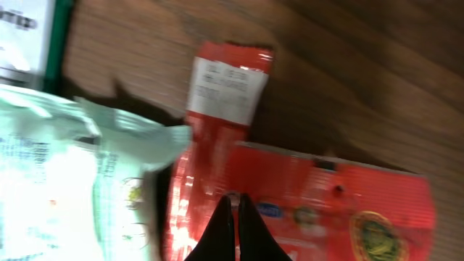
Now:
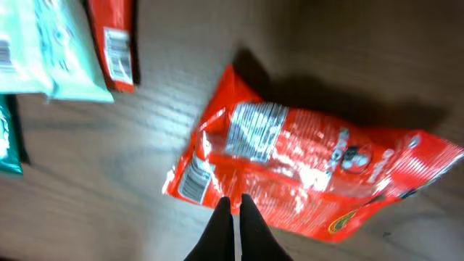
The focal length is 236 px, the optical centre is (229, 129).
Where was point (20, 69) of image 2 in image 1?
out of view
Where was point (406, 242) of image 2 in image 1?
out of view
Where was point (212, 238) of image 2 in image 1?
on the gripper
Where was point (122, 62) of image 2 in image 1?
out of view
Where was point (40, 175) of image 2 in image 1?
out of view
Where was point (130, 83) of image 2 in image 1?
out of view
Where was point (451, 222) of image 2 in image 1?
out of view
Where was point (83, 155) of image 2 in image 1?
out of view
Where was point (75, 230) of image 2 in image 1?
out of view
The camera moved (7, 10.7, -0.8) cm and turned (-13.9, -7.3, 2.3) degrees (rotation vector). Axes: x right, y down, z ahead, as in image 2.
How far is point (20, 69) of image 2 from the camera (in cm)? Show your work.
In image 1: out of view, so can't triangulate
Estimated depth ≈ 14.9 cm
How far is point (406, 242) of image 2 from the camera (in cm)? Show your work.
In image 1: out of view, so can't triangulate
Estimated depth ≈ 20.8 cm
